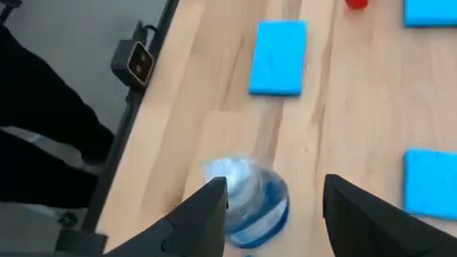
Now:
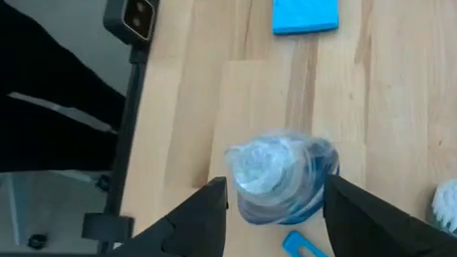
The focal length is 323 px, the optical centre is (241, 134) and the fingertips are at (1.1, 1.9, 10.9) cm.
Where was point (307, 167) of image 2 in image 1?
[258, 187]
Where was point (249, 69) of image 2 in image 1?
[226, 119]
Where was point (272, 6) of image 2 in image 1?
[250, 71]
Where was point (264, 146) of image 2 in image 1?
[228, 161]
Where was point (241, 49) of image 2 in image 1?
[221, 102]
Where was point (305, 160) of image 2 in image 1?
[257, 180]
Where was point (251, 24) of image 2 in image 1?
[232, 83]
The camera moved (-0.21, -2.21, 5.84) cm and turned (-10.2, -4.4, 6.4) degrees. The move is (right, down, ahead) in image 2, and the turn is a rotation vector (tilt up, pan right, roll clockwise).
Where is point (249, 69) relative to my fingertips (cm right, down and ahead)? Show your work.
Same point in image 1: (226, 119)
Lens distortion: small
Without the rotation = (226, 119) rotated by (10.2, 4.4, -6.4) degrees = (246, 61)
Parallax in y = 61 − 69 = -8 px, too small to triangulate
Estimated depth ≈ 32.3 cm
Right of the camera = (x − centre x) × depth ÷ focal length = (249 − 241) × 32.3 ÷ 323 = 0.8 cm
Down from the camera = (y − centre y) × depth ÷ focal length = (69 − 134) × 32.3 ÷ 323 = -6.5 cm
Offset = (right, down, depth) − fingertips = (0.8, -6.5, 32.3) − (1.1, 1.9, 10.9) = (-0.3, -8.4, 21.4) cm
Between the fingers? no
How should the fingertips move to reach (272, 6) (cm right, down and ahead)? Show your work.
Same point in image 1: (250, 71)
Lens distortion: small
Without the rotation = (250, 71) rotated by (10.2, 4.4, -6.4) degrees = (265, 6)
Parallax in x = 265 − 272 = -7 px, too small to triangulate
Estimated depth ≈ 33.0 cm
Right of the camera = (x − centre x) × depth ÷ focal length = (272 − 241) × 33.0 ÷ 323 = 3.2 cm
Down from the camera = (y − centre y) × depth ÷ focal length = (6 − 134) × 33.0 ÷ 323 = -13.1 cm
Offset = (right, down, depth) − fingertips = (3.2, -13.1, 33.0) − (1.1, 1.9, 10.9) = (2.1, -15.0, 22.1) cm
Between the fingers? no
